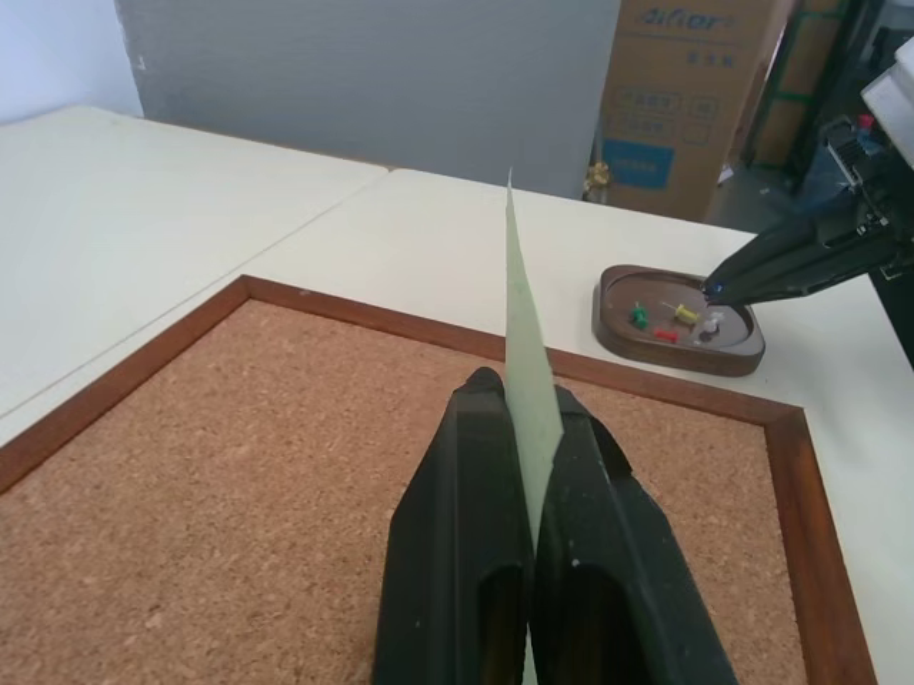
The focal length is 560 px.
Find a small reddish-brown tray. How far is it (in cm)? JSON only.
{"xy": [670, 350], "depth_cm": 28.5}
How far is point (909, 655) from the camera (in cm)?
17.1
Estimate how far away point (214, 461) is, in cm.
20.8
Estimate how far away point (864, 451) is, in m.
0.24
